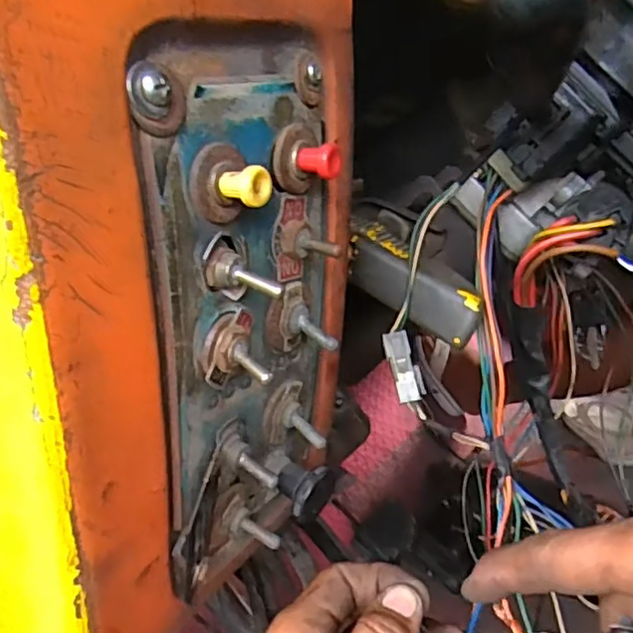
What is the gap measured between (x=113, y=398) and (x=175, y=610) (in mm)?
118

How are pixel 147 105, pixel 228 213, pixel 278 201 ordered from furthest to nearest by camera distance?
pixel 278 201, pixel 228 213, pixel 147 105

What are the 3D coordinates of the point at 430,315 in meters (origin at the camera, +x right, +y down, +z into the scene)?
(0.057, -0.001, 0.310)

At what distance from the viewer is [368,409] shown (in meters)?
1.023

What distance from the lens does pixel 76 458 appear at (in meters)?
0.179

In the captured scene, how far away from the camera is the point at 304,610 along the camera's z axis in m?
0.264

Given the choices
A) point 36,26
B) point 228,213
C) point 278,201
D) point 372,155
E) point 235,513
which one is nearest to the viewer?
point 36,26

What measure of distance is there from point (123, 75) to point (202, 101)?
1.27 inches

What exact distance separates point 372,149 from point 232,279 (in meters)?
0.393

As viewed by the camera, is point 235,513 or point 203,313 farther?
point 235,513

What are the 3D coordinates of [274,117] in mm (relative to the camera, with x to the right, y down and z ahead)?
(-15, -71, 220)

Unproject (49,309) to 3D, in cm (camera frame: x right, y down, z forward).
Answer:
(-6.9, -0.2, 15.8)

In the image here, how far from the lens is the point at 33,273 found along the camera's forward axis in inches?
6.02

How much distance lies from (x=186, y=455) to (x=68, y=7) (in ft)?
0.481

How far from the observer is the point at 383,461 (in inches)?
39.41

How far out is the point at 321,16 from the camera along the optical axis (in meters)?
0.229

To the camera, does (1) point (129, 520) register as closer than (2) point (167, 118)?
No

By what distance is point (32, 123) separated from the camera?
145 mm

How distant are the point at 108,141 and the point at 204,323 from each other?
0.234 ft

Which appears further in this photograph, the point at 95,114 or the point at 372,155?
the point at 372,155

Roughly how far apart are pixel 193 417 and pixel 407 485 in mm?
847

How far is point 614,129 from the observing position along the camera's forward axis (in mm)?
276

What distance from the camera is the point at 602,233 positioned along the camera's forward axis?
287mm
